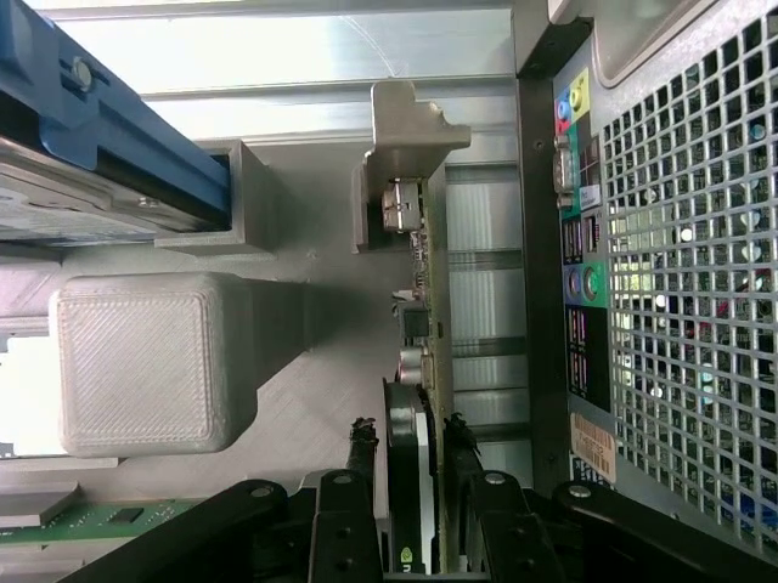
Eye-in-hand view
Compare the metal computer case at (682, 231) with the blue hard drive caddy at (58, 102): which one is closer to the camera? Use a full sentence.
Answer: Of the two, the metal computer case at (682, 231) and the blue hard drive caddy at (58, 102), the one nearest the camera is the blue hard drive caddy.
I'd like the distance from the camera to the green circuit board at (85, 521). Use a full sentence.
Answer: The camera's distance to the green circuit board at (85, 521) comes out to 19.6 centimeters.
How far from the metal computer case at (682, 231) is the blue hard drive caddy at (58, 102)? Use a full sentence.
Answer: Measured point to point, the blue hard drive caddy at (58, 102) and the metal computer case at (682, 231) are 14.0 centimeters apart.
